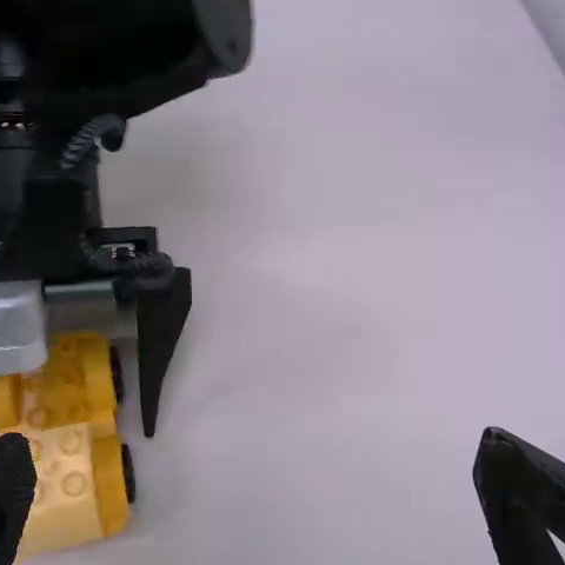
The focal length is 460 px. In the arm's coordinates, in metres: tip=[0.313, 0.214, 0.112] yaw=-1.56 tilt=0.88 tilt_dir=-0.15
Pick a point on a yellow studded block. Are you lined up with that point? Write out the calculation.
Yellow studded block: at (61, 405)
Where the gripper would land if lowered straight down: (197, 474)
Gap right in the picture ~ -0.063 m
Gap up in the picture ~ 0.027 m
Picture right, in the arm's axes = (cos(yaw), sin(yaw)) = (cos(-1.56), sin(-1.56)) = (0.011, -1.000)
Picture up, in the arm's axes = (-sin(yaw), cos(yaw)) = (1.000, 0.011)
Move = gap right * picture right + gap up * picture up = -0.063 * (0.011, -1.000) + 0.027 * (1.000, 0.011) = (0.026, 0.063) m
Target = tip + move = (0.313, 0.214) + (0.026, 0.063) = (0.339, 0.277) m
Length of the move = sqrt(0.026**2 + 0.063**2) = 0.068 m
Lined up (within 0.02 m)? 0.068 >= 0.02, so no
